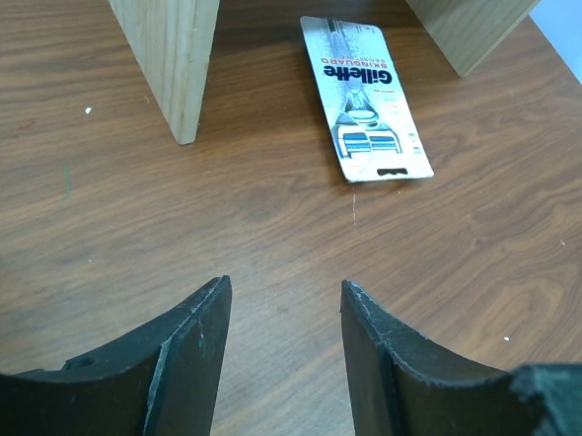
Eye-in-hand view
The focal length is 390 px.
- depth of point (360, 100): 392 millimetres.
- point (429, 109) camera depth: 457 millimetres.
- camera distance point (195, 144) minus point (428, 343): 252 millimetres.
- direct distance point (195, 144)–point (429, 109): 284 millimetres.
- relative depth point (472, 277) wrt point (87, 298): 111 millimetres.
